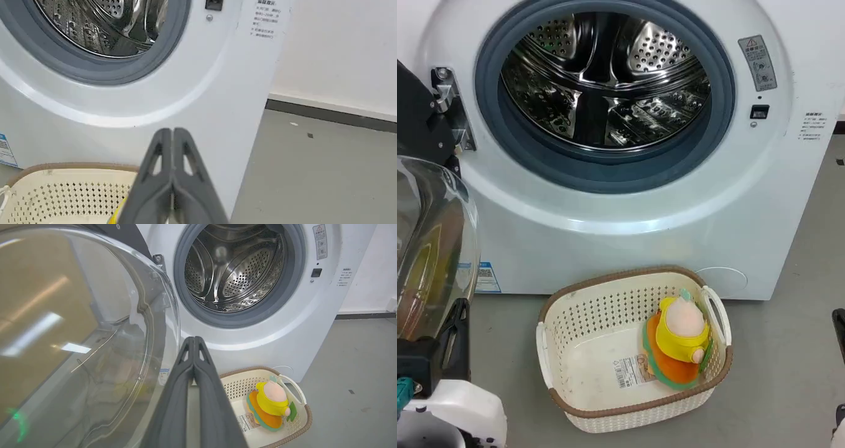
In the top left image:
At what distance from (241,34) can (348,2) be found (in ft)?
1.92

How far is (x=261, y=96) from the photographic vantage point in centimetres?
44.6

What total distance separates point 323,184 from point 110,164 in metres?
0.57

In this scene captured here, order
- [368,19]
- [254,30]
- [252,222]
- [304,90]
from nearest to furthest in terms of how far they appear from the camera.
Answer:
[254,30] < [252,222] < [368,19] < [304,90]

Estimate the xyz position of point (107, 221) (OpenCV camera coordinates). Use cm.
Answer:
(-18.3, 22.0, 57.3)

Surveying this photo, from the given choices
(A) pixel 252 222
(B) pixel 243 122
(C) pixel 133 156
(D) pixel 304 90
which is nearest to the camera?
(B) pixel 243 122

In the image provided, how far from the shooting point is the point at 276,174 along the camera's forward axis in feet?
2.72

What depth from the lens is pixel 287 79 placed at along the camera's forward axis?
0.99 metres

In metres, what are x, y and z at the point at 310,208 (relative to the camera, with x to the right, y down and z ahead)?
(0.274, 0.237, 0.745)

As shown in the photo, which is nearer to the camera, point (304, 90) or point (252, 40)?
point (252, 40)

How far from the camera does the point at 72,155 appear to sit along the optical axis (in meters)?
0.61

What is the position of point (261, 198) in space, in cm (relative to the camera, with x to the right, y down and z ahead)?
(15.7, 21.7, 75.5)

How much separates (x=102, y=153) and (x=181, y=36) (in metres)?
0.30

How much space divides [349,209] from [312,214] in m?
0.10

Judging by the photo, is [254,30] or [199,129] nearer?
[254,30]

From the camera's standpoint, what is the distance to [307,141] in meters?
0.96

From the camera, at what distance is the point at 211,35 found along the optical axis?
427 mm

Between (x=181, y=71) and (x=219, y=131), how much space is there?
4.66 inches

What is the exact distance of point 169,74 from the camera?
47.7cm

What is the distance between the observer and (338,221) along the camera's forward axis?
72.2 centimetres

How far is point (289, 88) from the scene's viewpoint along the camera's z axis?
3.286 feet

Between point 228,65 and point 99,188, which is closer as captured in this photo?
point 228,65

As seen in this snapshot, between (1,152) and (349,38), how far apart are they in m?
0.98
